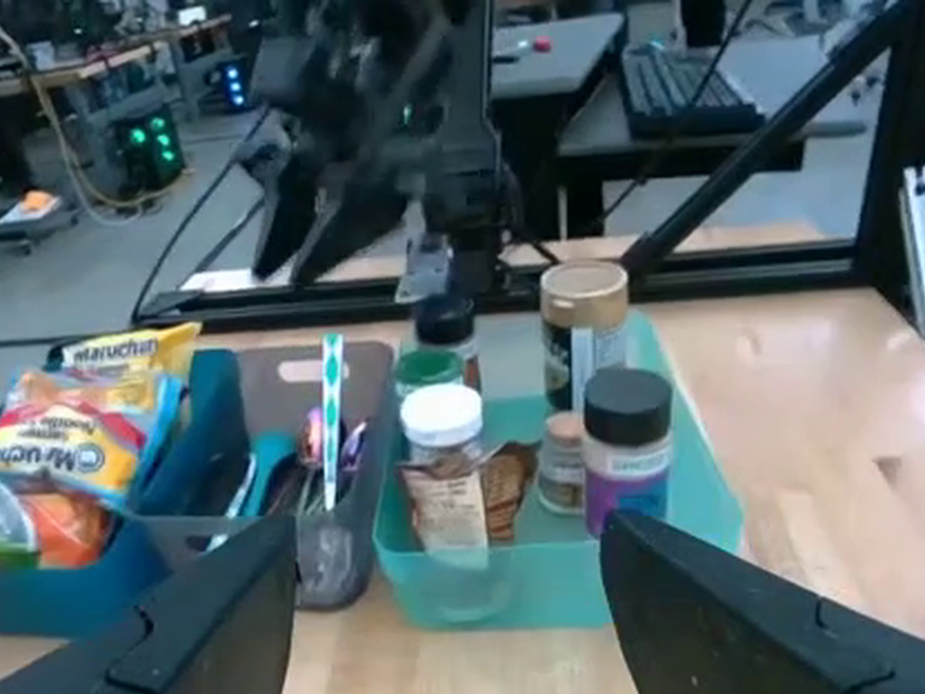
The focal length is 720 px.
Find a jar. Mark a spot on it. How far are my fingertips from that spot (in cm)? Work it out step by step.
Where the fingertips would meet: at (443, 534), depth ≈ 11.0 cm
Jar: at (625, 392), depth ≈ 36.8 cm
Forward = object depth - fingertip depth = 36.8 - 11.0 = 25.8 cm
Right of the fingertips ≈ 11.7 cm
Down from the fingertips ≈ -2.7 cm
Total distance = √(forward² + right² + down²) = √(25.8² + 11.7² + (-2.7)²) = 28.5 cm
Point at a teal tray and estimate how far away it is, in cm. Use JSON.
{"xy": [536, 590], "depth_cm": 36.9}
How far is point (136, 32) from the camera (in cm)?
469.7
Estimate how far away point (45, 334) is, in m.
3.095
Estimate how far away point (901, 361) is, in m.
0.544
